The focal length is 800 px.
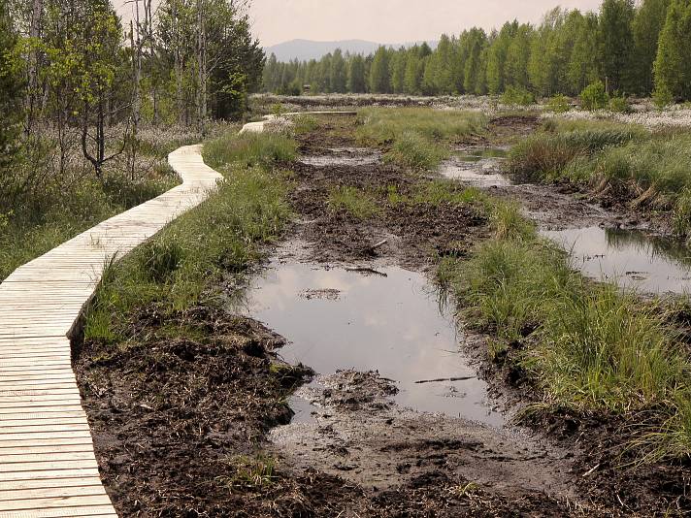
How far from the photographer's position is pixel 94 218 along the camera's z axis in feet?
40.4

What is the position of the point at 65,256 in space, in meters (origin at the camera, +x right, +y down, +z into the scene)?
(-3.22, -0.03, 9.29)

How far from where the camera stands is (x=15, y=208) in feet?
39.1

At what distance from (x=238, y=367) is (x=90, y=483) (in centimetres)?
254

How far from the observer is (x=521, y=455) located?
17.9ft

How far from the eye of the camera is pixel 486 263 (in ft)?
31.3

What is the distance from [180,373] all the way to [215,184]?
29.0 ft

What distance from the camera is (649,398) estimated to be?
574 centimetres

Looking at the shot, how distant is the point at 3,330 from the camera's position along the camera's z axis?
263 inches

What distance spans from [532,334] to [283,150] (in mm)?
15060

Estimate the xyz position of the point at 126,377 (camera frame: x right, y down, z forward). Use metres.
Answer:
(-1.74, 0.94, 6.41)

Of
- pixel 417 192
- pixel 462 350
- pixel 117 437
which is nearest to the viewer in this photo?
pixel 117 437

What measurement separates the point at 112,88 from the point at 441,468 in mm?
13199

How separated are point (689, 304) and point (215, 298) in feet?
16.7

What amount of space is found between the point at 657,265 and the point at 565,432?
20.6 feet

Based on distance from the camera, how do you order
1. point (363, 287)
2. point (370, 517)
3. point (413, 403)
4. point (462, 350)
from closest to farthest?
point (370, 517), point (413, 403), point (462, 350), point (363, 287)

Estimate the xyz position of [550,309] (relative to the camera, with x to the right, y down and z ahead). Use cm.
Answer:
(193, 48, 753)

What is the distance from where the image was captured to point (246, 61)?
40.8 m

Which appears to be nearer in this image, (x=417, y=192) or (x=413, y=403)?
(x=413, y=403)

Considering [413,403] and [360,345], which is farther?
[360,345]

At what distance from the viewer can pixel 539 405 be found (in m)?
6.04

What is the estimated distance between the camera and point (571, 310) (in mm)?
7126

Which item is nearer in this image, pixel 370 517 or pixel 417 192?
pixel 370 517
